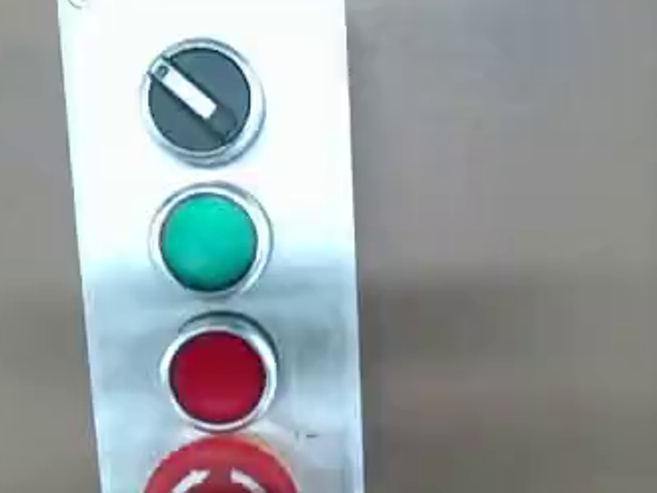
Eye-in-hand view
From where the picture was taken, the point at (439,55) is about 0.26 metres away.
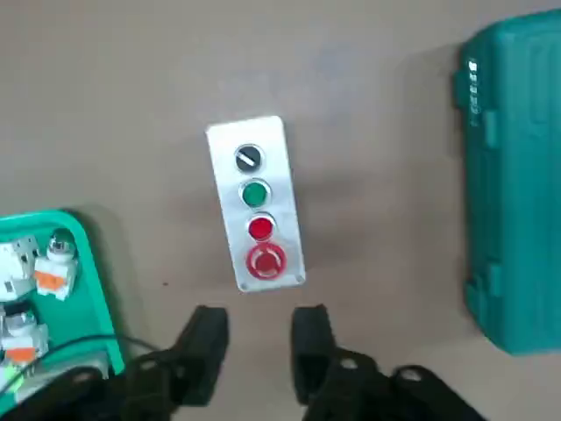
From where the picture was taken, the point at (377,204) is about 0.40 metres away.
